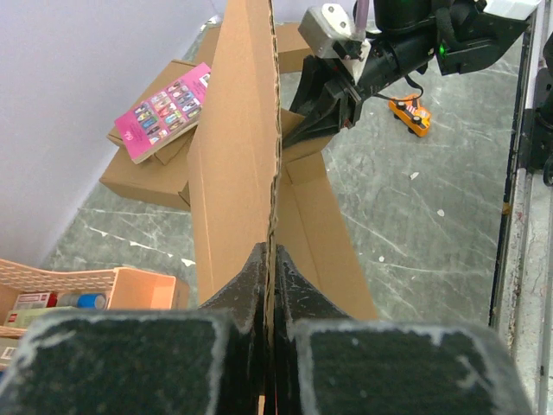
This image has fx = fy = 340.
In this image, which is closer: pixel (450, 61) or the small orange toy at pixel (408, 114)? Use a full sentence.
Measured from the camera, the closer of pixel (450, 61) and the small orange toy at pixel (408, 114) is pixel (450, 61).

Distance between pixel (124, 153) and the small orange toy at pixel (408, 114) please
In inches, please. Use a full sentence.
In the real scene, pixel (124, 153) and the small orange toy at pixel (408, 114) are separated by 19.6 inches, point to point.

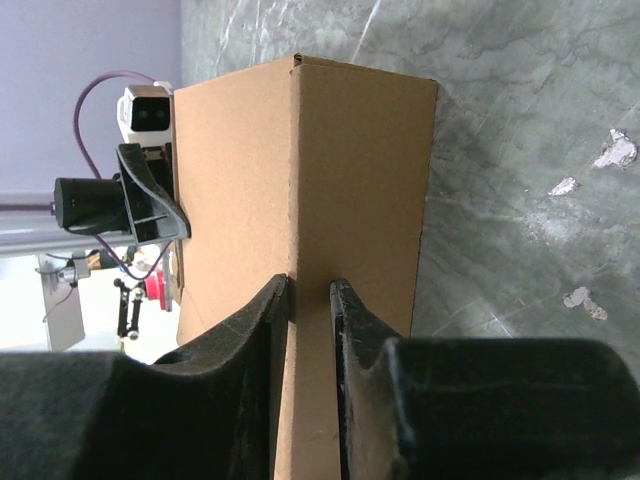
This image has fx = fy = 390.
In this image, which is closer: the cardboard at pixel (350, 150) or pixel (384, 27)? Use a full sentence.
Measured from the camera, the closer of the cardboard at pixel (350, 150) and pixel (384, 27) is the cardboard at pixel (350, 150).

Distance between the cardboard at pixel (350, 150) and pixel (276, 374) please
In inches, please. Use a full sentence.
In the real scene, the cardboard at pixel (350, 150) and pixel (276, 374) are separated by 3.0 inches, point to point.

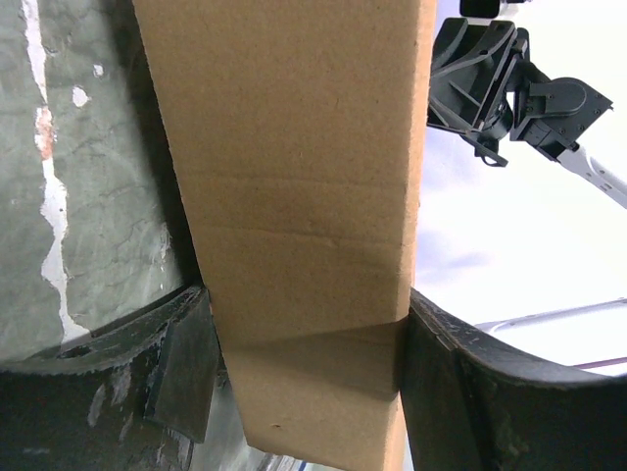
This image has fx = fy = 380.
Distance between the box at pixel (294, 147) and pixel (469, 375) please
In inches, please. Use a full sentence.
In the real scene, the box at pixel (294, 147) and pixel (469, 375) are separated by 2.4 inches, point to point.

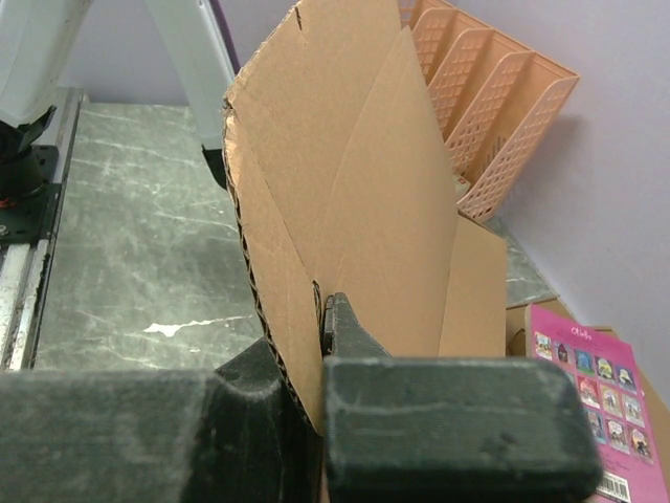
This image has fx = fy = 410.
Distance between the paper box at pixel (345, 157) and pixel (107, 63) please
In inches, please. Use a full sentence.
In the real scene, the paper box at pixel (345, 157) and pixel (107, 63) are separated by 31.0 inches, point to point.

